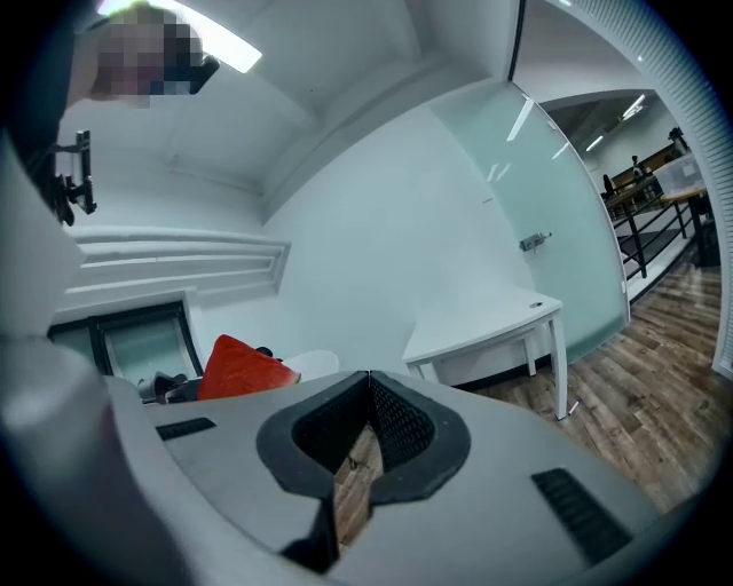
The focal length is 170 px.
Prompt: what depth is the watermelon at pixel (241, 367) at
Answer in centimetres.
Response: 10.4

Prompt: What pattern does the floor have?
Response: Brown wood-grain planks

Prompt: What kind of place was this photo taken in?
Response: It looks like a small office room with white walls.

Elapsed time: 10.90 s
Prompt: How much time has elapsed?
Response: 10.90 s

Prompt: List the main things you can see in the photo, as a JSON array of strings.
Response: ["gripper", "white table", "frosted glass door", "red cushion-like object", "window", "ceiling light", "clear plastic box", "person with blurred face"]

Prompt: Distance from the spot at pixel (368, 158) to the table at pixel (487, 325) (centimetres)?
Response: 158.4

